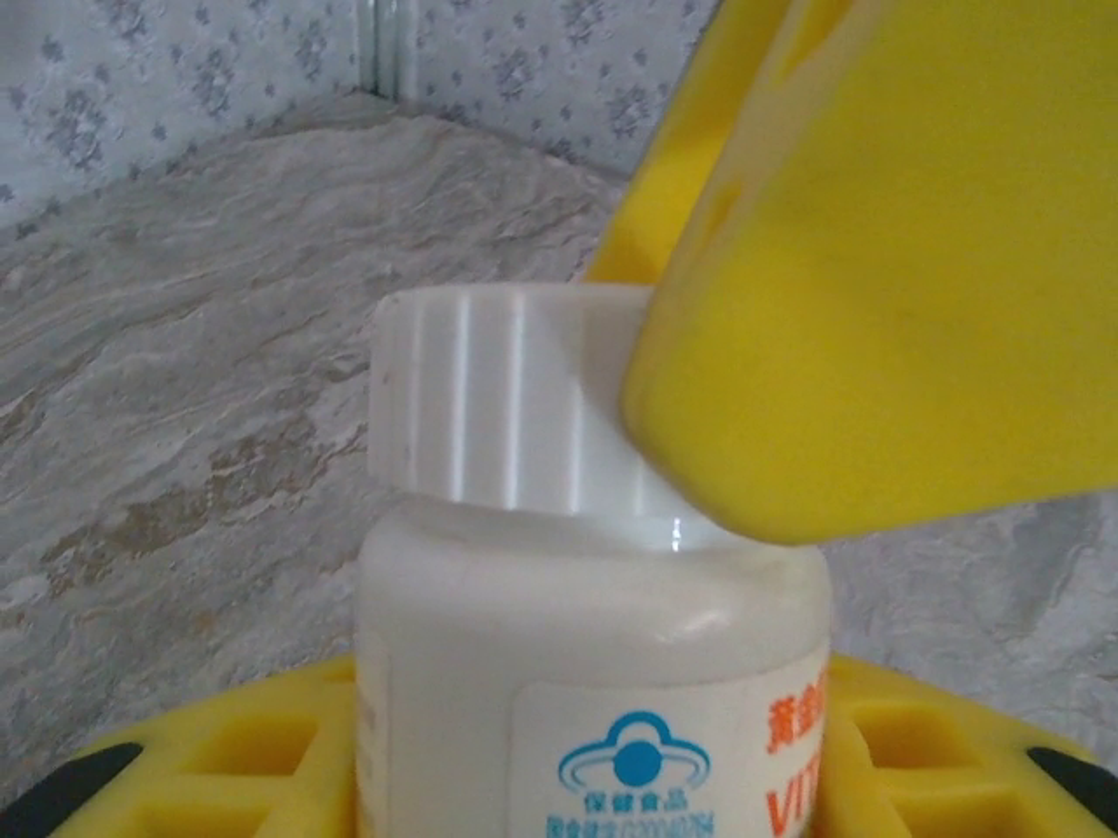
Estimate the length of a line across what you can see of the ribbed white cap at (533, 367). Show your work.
Actual span ≈ 1.6 cm
Opposite edges: (533, 285), (533, 510)
Span in pixels = 510 - 285 = 225 px
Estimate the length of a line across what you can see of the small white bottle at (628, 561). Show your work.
Actual span ≈ 4.0 cm
Opposite edges: (360, 561), (823, 561)
Span in pixels = 823 - 360 = 463 px
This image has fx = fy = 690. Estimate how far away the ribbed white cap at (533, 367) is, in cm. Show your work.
Distance from the camera = focal length × actual span / span in pixels = 690 × 1.6 / 225 = 4.9 cm
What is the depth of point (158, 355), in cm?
34.5
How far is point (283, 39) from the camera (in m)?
0.558
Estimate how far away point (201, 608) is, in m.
0.256
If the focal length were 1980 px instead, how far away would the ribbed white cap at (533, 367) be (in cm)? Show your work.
Distance from the camera = focal length × actual span / span in pixels = 1980 × 1.6 / 225 = 14.1 cm
